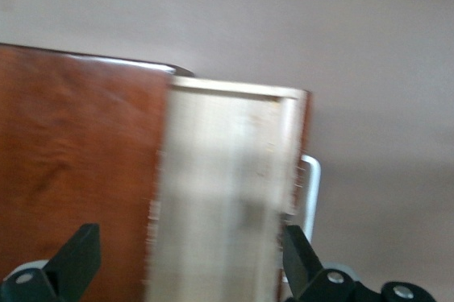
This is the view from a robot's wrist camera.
<question>The drawer located at (226, 183) — left of the gripper or not?</question>
<answer>no</answer>
<question>Is the drawer located at (226, 183) beyond where the jaws end up after a 50 cm advance along their pointing direction?</question>
<answer>no</answer>
